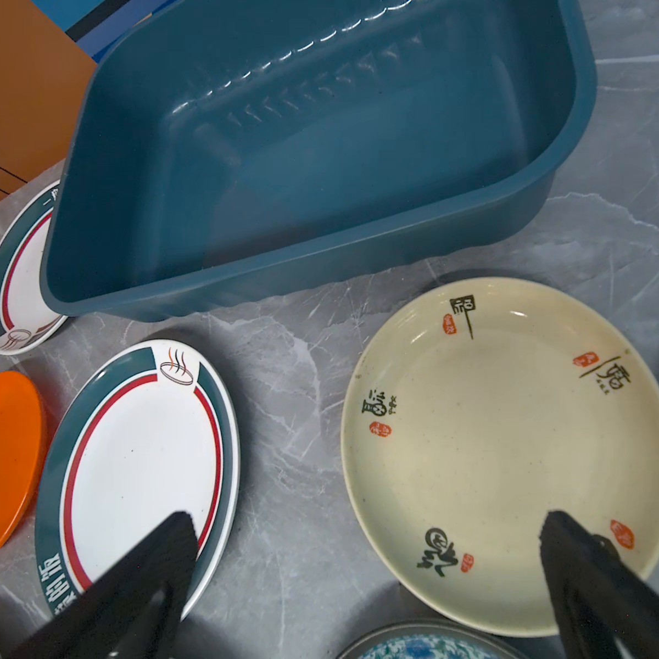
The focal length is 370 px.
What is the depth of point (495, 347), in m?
0.206
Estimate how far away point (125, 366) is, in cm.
28.9
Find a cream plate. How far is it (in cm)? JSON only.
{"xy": [507, 445], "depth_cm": 19.0}
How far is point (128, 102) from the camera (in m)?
0.335
